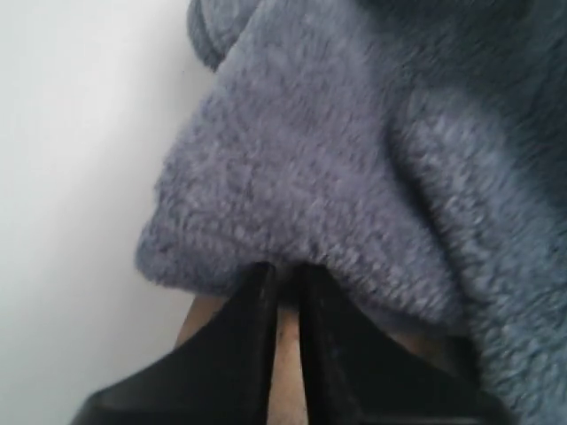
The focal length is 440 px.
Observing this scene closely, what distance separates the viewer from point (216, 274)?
0.415 ft

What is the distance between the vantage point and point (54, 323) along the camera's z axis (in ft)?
0.746

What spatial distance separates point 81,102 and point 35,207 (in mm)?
64

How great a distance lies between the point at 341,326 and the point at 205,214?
53 mm

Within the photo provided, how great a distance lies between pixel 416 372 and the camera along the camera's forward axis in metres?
0.065

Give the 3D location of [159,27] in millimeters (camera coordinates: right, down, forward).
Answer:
(-71, -97, 254)

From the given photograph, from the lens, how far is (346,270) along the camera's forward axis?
0.389ft

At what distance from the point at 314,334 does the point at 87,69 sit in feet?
0.753

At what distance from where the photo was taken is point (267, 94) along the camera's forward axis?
131mm

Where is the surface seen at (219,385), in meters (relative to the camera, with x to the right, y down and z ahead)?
(-0.008, 0.026, 0.059)

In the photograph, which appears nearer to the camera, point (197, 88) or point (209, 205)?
point (209, 205)

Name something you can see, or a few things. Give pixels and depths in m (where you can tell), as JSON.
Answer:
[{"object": "wooden cube", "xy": [288, 355]}, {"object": "towel", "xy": [354, 177], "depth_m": 0.133}]

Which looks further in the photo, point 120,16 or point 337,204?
point 120,16

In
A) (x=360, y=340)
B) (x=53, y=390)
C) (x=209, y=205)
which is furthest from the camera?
(x=53, y=390)

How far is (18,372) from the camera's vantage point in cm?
22.3

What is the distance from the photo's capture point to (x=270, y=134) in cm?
12.8

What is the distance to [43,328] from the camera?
22.7 cm

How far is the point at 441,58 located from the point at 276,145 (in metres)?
0.059
